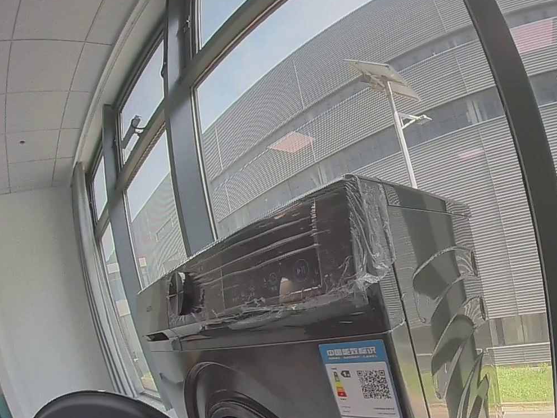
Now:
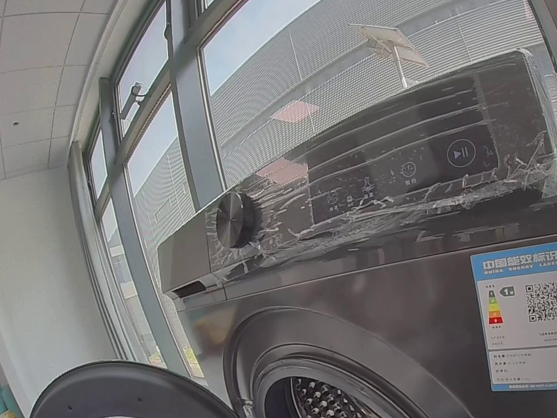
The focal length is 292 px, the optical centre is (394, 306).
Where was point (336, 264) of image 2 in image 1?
[246, 338]
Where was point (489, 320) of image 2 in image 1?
[337, 394]
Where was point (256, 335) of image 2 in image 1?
[204, 380]
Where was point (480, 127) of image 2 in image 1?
[312, 250]
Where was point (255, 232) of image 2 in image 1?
[194, 305]
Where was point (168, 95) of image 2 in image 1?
[164, 131]
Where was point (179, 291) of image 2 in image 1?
[150, 336]
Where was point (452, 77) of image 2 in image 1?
[299, 204]
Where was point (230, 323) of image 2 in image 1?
[186, 369]
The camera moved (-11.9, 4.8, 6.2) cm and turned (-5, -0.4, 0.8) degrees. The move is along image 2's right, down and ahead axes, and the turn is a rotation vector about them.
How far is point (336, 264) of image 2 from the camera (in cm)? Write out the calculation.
Same point in image 1: (246, 338)
Lens distortion: too large to triangulate
Depth by eye ≈ 24.8 cm
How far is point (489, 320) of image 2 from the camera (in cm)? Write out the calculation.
Same point in image 1: (337, 394)
Lens distortion: small
With the camera's turn undone = (337, 394) rotated by (5, 0.4, -0.8) degrees = (341, 368)
Disparity in x = 341 - 489 = -148 px
Pixels from centre = 341 - 394 = -53 px
Depth = (focal length × move right - pixels from centre × move ahead) / disparity = (292 × (-11.9) - (-53) × 6.2) / (-148) = (-3474.8 - (-328.6)) / (-148) = -3146.2 / (-148) = 21.3 cm
